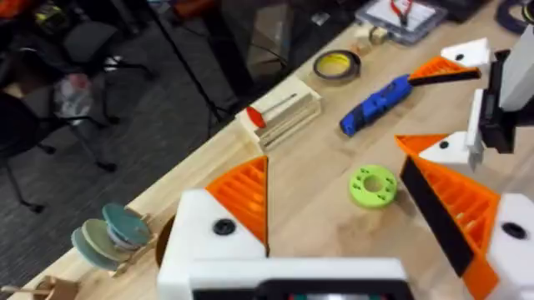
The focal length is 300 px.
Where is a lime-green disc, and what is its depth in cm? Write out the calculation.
Pixel: (373, 182)
Opposite edges: (350, 186), (396, 186)
Apparent span = 396 - 350 = 46 px
True span ~ 8.6 cm
Depth = focal length * true span / apparent span = 300 * 8.6 / 46 = 56.1 cm
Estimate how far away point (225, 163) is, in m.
0.740
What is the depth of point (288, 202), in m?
0.640
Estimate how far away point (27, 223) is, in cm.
207.7
